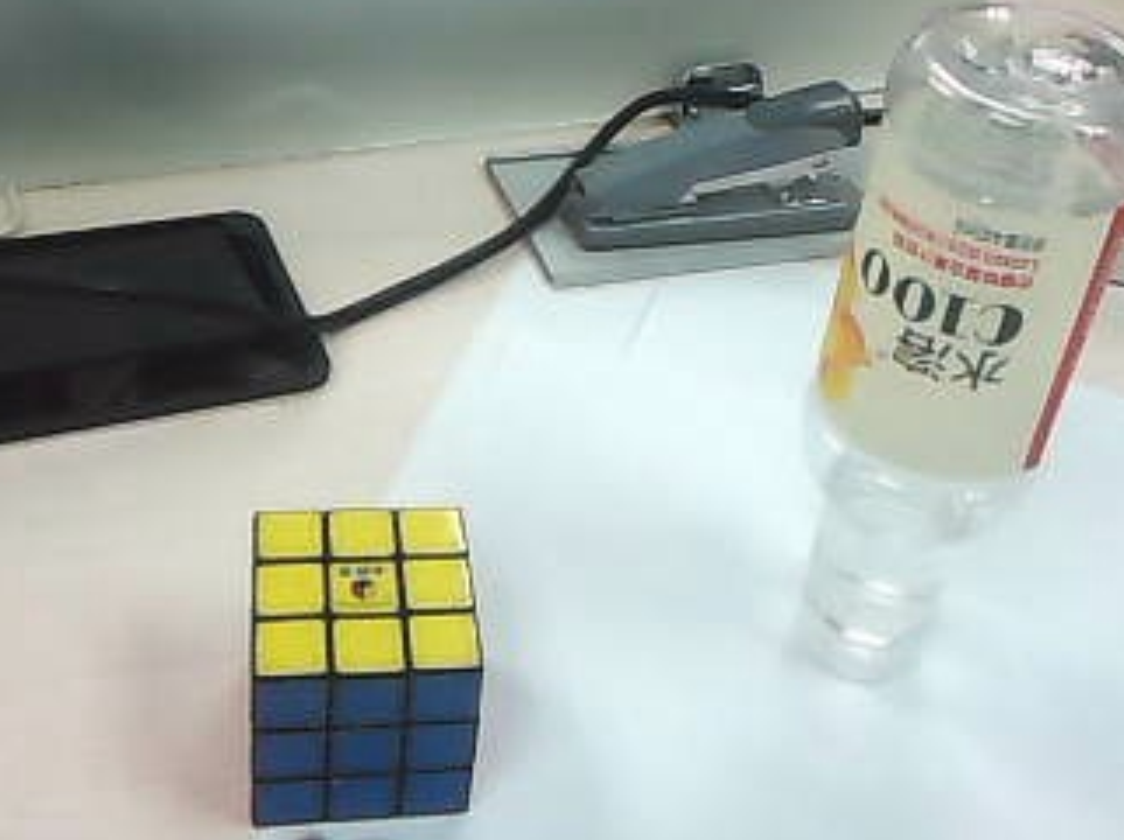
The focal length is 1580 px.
To lose sight of the bottle at (x=1027, y=124) as quickly as possible by panning, which way should the camera go, right or left?
[A] right
[B] left

B

A scan reads the image's pixels row by row starting from the top. Which does it reach first, the bottle at (x=1027, y=124) or the colourful cube at (x=369, y=624)?
[A] the bottle
[B] the colourful cube

A

If you removed whichever of the bottle at (x=1027, y=124) or the colourful cube at (x=369, y=624) is further right in the image, which would remain?
[A] the bottle
[B] the colourful cube

B

Sorting by position in the frame with the highest in the image listed first, which of the colourful cube at (x=369, y=624) or the bottle at (x=1027, y=124) comes first?
[A] the colourful cube
[B] the bottle

B

